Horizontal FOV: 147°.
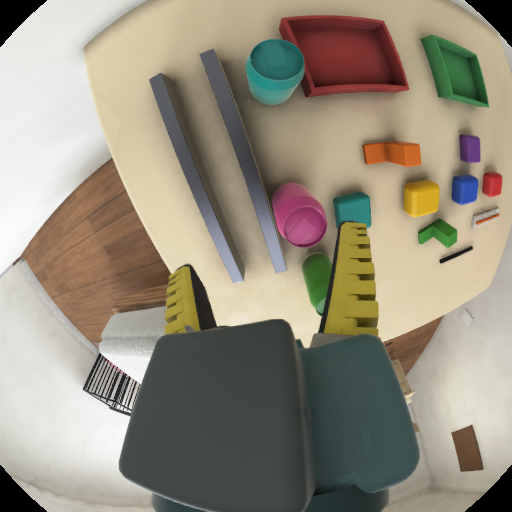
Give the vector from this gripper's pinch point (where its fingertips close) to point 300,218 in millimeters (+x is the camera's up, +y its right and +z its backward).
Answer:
(33, 29, -16)

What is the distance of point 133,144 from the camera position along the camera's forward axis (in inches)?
7.65

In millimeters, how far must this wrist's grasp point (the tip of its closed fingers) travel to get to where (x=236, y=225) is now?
127

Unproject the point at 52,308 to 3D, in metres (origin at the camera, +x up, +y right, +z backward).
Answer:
(-0.706, -2.736, -1.597)

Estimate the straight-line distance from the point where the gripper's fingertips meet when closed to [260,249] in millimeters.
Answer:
134

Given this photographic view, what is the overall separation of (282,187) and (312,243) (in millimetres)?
76

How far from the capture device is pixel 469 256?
273 millimetres

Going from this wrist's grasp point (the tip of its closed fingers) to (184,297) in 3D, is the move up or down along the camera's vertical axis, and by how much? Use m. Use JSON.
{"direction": "down", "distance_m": 0.021}

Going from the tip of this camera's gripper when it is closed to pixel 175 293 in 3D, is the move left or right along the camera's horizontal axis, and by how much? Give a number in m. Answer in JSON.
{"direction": "left", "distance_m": 0.058}

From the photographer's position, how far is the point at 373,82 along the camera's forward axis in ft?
0.47

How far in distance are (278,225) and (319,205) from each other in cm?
4.0

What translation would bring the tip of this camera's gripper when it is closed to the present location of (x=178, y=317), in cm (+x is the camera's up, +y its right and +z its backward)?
(-2.9, -4.7, 4.8)

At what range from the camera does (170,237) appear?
267 mm

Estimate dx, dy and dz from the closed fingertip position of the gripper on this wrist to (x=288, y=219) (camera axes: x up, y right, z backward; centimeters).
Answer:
(3.2, 1.9, -1.7)

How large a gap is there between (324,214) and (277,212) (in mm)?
42

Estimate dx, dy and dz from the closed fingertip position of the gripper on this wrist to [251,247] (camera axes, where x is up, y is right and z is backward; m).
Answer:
(0.014, -0.014, -0.132)

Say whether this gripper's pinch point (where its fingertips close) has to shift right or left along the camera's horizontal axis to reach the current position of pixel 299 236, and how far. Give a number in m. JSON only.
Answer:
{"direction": "right", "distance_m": 0.030}

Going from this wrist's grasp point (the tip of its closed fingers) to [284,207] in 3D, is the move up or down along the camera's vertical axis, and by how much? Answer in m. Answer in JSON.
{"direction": "up", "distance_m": 0.043}

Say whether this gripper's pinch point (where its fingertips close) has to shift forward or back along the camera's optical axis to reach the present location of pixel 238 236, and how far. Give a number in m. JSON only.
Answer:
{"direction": "forward", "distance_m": 0.123}

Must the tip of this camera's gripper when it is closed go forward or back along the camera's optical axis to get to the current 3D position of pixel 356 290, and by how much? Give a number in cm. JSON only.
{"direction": "back", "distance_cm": 7.0}
